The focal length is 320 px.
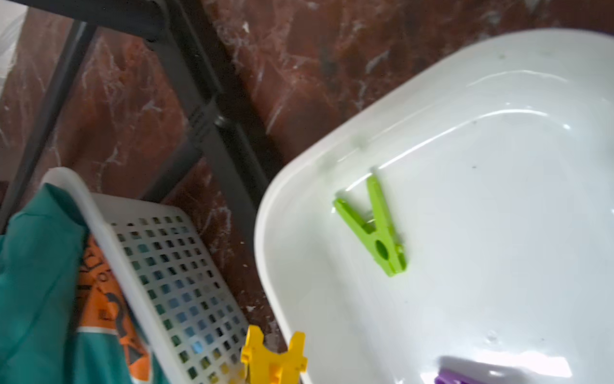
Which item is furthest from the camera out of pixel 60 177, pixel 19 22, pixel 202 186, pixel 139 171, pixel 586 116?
pixel 19 22

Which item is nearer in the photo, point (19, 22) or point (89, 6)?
point (89, 6)

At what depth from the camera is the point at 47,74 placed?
382 millimetres

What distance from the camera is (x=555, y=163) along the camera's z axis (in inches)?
6.42

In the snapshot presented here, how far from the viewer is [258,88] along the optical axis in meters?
0.241

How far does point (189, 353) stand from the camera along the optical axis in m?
0.179

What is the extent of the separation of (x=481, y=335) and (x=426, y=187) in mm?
83

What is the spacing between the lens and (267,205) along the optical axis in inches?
6.63

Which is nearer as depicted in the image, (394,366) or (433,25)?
(433,25)

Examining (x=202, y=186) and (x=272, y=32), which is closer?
(x=272, y=32)

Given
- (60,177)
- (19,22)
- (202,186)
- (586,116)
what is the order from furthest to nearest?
(19,22) > (202,186) > (60,177) > (586,116)

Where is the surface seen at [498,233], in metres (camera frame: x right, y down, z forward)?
(0.097, 0.021, 0.178)

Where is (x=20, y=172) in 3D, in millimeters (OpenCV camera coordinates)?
(-384, -25, 399)

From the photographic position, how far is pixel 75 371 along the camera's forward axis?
160 mm

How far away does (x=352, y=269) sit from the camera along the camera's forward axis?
21.6 cm

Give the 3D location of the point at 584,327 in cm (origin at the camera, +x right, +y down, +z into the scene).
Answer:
(13.1, 6.1, 16.6)

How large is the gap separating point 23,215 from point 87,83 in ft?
0.751

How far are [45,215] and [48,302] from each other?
0.048m

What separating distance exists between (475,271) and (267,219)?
11.6 centimetres

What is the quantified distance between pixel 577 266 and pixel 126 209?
10.34 inches

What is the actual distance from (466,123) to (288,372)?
0.140m

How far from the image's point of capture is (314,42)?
21.7cm

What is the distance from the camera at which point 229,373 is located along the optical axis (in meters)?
0.198
